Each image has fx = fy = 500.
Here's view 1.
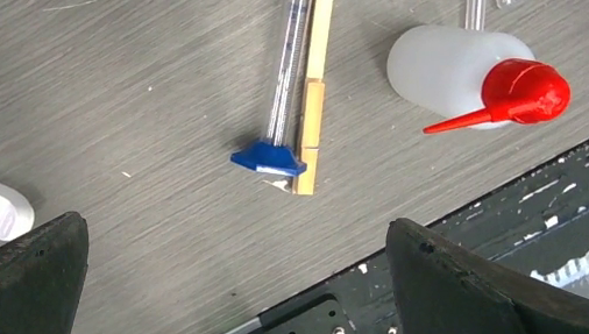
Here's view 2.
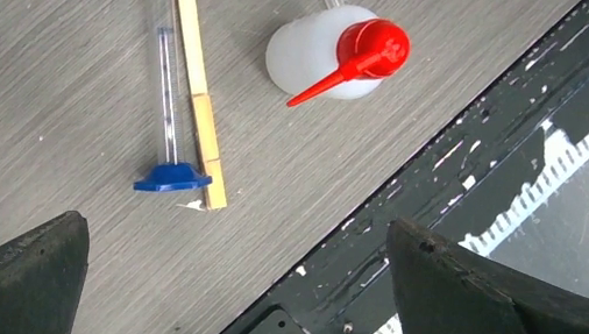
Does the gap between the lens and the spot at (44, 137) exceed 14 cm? yes
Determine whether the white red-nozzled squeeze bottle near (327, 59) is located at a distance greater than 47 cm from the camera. no
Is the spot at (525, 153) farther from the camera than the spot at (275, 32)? yes
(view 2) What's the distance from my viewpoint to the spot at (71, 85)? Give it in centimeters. 35.5
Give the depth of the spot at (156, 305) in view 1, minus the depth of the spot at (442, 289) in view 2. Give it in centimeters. 31.0
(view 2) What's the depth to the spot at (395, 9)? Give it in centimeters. 43.1
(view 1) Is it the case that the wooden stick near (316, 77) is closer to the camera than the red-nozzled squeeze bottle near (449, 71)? no
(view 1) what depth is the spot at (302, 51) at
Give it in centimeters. 36.5
